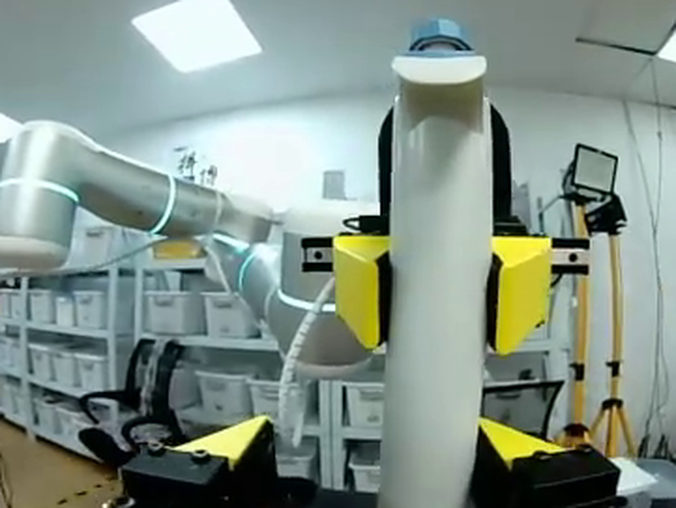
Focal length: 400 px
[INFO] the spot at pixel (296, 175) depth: 260cm
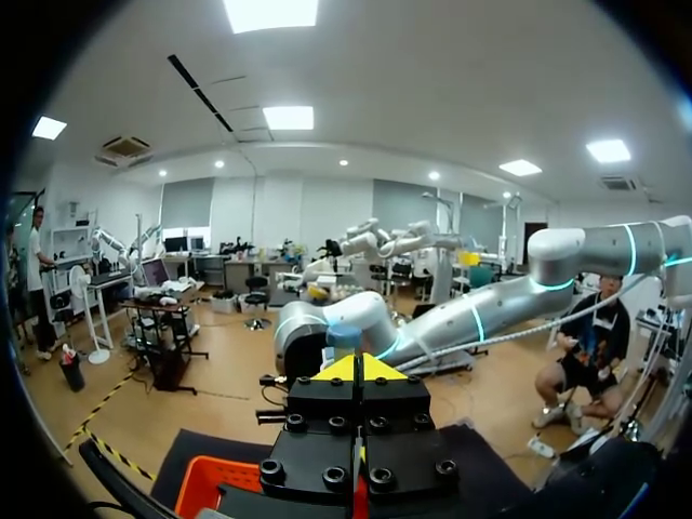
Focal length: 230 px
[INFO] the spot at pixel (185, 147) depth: 253cm
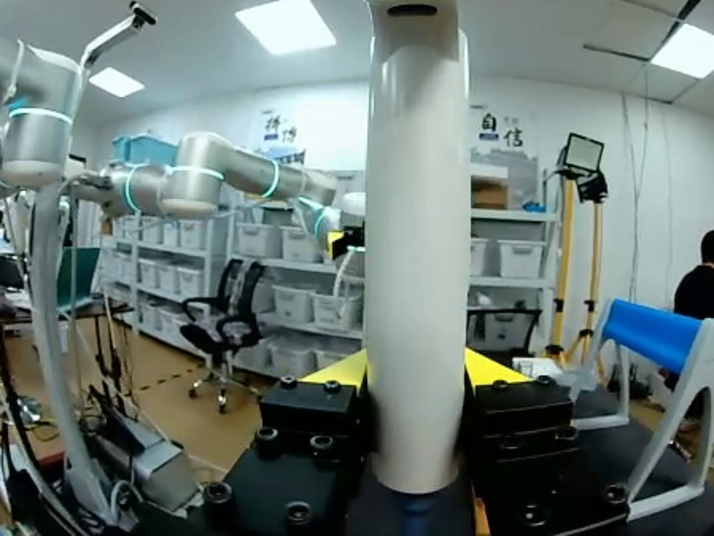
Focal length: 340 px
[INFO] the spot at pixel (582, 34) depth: 145cm
